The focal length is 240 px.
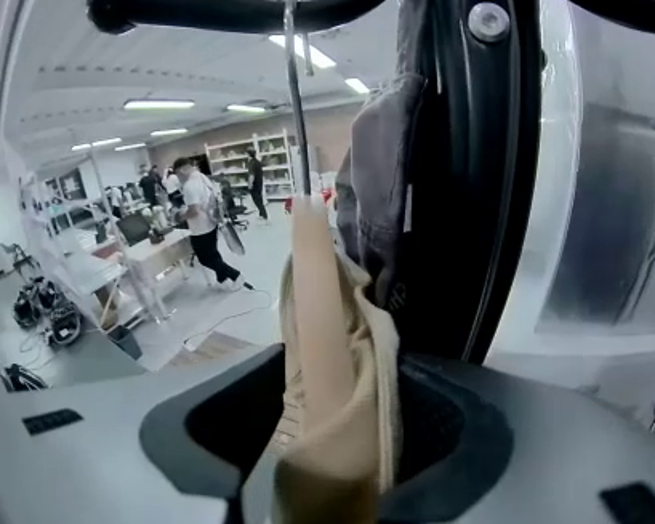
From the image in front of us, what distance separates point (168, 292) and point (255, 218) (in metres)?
2.60

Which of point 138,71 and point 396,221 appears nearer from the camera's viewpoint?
point 396,221

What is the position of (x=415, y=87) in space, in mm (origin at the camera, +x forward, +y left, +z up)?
(69, -32, 61)

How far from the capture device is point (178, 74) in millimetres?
2517

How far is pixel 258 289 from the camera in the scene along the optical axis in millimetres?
2871

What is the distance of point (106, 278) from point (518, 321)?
3.15 meters

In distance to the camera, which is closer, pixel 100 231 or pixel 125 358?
pixel 125 358

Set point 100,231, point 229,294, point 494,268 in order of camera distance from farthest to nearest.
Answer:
point 229,294, point 100,231, point 494,268

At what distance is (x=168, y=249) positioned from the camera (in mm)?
2409

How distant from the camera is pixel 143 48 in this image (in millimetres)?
1557

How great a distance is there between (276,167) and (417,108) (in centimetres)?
501.1

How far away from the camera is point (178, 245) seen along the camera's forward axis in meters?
2.54

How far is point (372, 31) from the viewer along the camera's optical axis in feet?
6.62

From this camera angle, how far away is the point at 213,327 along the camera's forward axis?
2270mm

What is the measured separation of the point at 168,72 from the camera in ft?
7.79

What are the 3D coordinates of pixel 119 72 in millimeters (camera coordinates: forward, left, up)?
(1851, 2602, 2214)

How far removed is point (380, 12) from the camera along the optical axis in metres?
1.60

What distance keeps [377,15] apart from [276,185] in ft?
11.94

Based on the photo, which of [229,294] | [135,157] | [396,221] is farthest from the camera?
[135,157]

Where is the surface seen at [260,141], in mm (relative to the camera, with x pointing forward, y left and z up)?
(4457, 1393, 2431)

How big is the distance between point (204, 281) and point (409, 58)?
352.4 cm

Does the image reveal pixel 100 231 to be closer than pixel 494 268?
No

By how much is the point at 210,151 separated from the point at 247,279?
3.47 metres
